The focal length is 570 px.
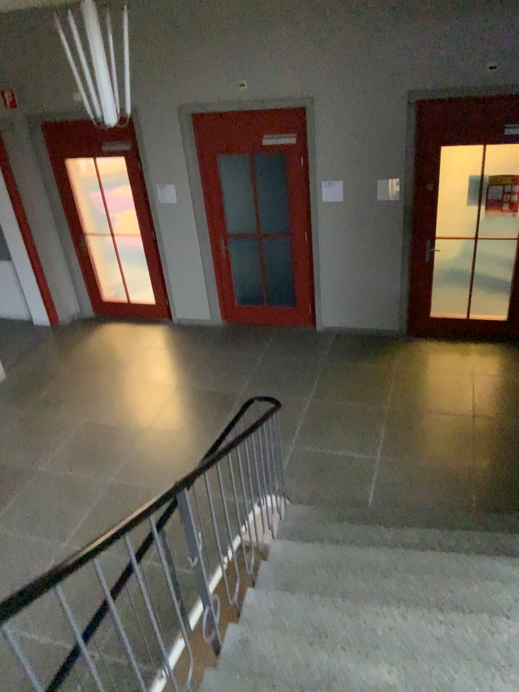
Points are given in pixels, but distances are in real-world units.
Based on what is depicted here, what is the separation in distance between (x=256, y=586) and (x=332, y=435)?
2.18 m

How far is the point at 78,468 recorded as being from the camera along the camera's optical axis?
16.1 feet

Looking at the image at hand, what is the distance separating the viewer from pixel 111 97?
358 centimetres

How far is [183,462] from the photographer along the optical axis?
471cm

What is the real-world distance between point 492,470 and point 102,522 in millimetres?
2969

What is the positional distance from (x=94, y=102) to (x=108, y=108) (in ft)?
0.28

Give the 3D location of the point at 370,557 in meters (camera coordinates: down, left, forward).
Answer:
(1.26, -0.64, 3.30)

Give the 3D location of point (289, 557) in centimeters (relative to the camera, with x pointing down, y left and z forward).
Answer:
(126, -18, 330)

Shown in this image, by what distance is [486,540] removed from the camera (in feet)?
11.8

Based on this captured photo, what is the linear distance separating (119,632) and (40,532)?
2239 mm

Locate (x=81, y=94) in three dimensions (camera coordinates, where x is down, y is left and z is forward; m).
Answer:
(-1.52, 1.10, 3.58)

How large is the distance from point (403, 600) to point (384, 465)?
6.02 feet

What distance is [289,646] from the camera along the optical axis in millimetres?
2441

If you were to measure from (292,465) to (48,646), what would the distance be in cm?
215

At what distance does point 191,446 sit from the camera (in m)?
4.88

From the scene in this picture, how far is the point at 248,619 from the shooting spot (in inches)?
104

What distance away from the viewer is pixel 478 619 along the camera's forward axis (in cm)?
262

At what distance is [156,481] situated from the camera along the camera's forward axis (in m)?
4.59
